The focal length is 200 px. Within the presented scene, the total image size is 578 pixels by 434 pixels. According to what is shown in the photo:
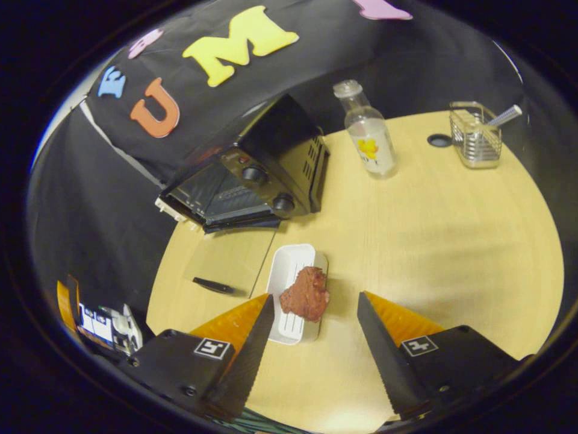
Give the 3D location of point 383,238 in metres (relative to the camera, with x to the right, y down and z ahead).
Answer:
(0.131, 0.034, 0.247)

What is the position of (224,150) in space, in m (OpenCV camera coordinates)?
(-0.090, -0.102, 0.240)

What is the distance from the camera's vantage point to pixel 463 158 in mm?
210

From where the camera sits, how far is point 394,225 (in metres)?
0.25

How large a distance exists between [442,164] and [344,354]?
36.8cm

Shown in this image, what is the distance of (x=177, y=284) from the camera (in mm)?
527

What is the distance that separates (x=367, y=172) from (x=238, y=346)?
0.34 meters

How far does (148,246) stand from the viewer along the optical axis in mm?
893

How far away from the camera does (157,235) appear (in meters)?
0.96

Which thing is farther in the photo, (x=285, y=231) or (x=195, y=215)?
(x=195, y=215)

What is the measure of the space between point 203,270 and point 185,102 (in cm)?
70.8

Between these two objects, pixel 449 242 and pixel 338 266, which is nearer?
pixel 449 242

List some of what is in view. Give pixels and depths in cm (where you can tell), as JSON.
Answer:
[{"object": "bottle", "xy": [366, 135], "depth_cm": 24.1}, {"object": "white dish", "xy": [281, 273], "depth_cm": 27.8}, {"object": "wire holder", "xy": [474, 138]}, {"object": "electric oven", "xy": [262, 169], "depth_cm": 25.6}, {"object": "table", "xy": [454, 242], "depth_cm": 17.6}]

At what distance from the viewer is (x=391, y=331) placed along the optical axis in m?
0.08

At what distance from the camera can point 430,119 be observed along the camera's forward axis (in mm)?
326

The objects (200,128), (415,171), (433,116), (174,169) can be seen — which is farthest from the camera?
(174,169)

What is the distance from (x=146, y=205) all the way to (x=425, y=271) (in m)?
1.24

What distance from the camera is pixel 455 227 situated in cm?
18.5
